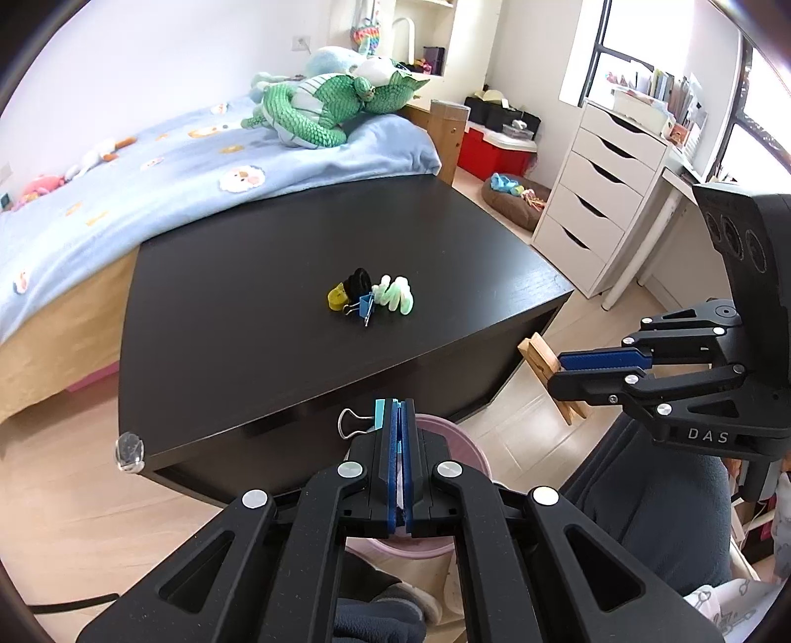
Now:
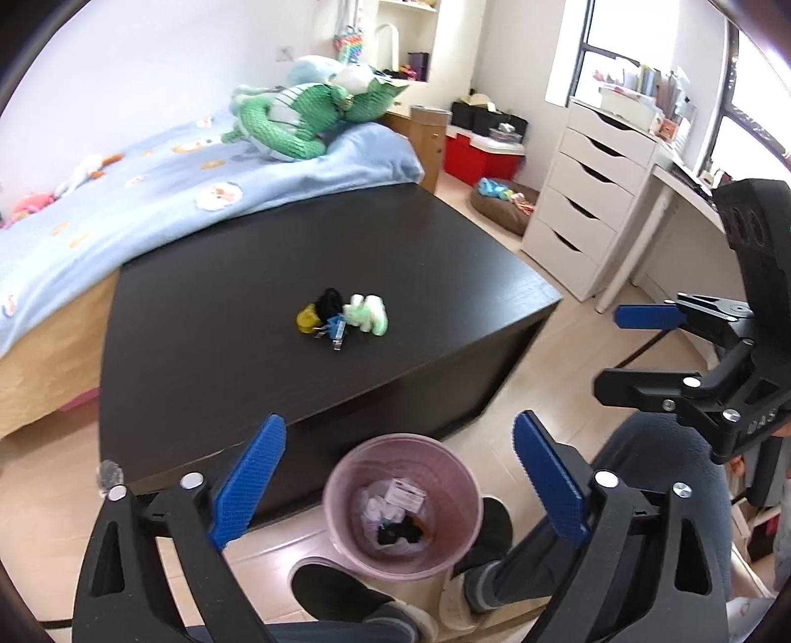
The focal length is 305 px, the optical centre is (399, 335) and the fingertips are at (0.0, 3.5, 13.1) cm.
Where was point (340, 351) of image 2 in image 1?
[367, 328]
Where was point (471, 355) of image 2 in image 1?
[486, 340]
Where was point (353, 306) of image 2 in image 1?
[381, 286]
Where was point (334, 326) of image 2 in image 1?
[365, 304]
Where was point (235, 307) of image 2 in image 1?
[263, 285]
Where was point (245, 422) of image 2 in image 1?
[273, 396]
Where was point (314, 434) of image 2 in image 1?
[335, 410]
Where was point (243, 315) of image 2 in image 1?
[272, 293]
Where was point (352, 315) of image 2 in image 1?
[381, 295]
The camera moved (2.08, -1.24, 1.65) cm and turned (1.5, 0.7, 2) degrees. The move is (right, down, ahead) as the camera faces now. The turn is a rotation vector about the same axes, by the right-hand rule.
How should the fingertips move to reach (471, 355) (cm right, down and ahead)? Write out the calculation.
Match in image 1: (486, 340)
Lens distortion: too large to triangulate
Depth by eye ≈ 32.3 cm
Right of the camera ≈ 7.8 cm
Down from the camera ≈ 2.2 cm
From the fingertips = (right, down, depth) - fingertips = (7.8, 2.2, 32.3) - (0.0, 3.5, 13.1) = (7.8, -1.3, 19.2) cm
Between the fingers? no
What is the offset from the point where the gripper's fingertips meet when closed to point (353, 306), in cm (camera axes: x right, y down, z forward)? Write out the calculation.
Match in image 1: (381, 286)
Lens distortion: small
Corrected for the turn = (381, 286) rotated by (-1.5, -0.7, -2) degrees = (376, 295)
Disparity in x = 376 - 353 = 23 px
Pixels from centre = 376 - 399 = -23 px
Depth = (focal length · move right - pixels from centre · move ahead) / disparity = (305 · 2.08 - (-23) · 1.65) / 23 = (634.4 - (-37.95)) / 23 = 672.35 / 23 = 29.2 cm
Right of the camera = (x - centre x) · depth / focal length = (353 - 399) · 29.2 / 305 = -4.4 cm
Down from the camera = (y - centre y) · depth / focal length = (306 - 335) · 29.2 / 305 = -2.8 cm
From the fingertips = (right, down, depth) - fingertips = (-4.4, -2.8, 29.2) - (0.0, 3.5, 13.1) = (-4.4, -6.3, 16.1) cm
Between the fingers? no
